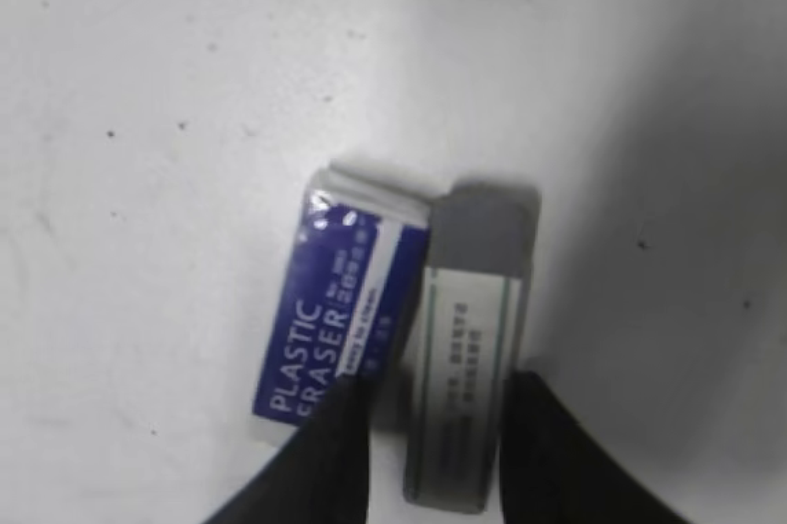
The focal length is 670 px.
- end effector lateral offset to the blue eraser at (339, 322) (millimetres; count right as positive): -16
- jaws-to-grey eraser at (465, 363) translation (millimetres; count right and down and forward as positive): [+4, -20, -10]
- up/down move to align with the blue eraser at (339, 322) (tool frame) (millimetres; count down as positive): -24
